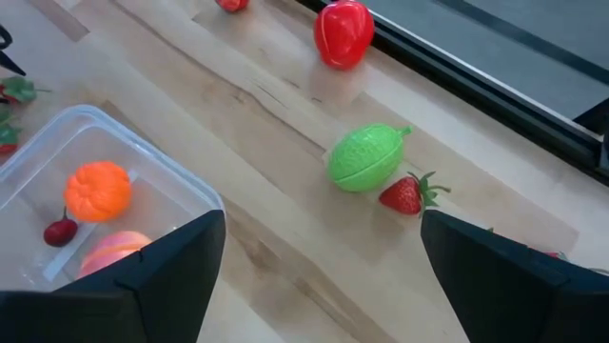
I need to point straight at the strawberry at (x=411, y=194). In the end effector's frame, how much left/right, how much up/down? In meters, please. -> Go 0.075 m to the right and 0.048 m down.
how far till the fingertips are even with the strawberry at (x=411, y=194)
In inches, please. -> 5.1 in.
